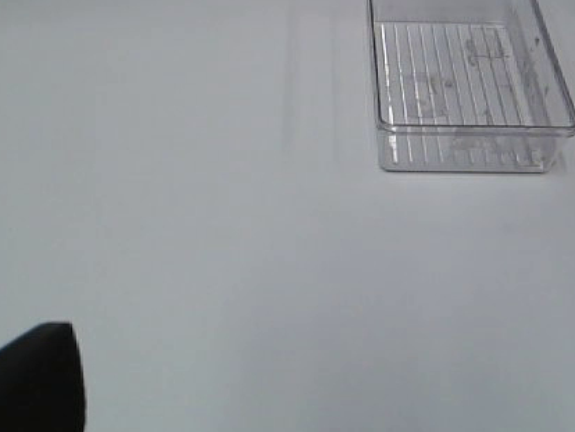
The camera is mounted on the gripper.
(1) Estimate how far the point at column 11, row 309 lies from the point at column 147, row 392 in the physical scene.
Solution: around 0.100 m
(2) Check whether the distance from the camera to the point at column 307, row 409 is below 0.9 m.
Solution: yes
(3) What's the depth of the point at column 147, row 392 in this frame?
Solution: around 0.381 m
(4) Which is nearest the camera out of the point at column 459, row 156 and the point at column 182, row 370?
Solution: the point at column 182, row 370
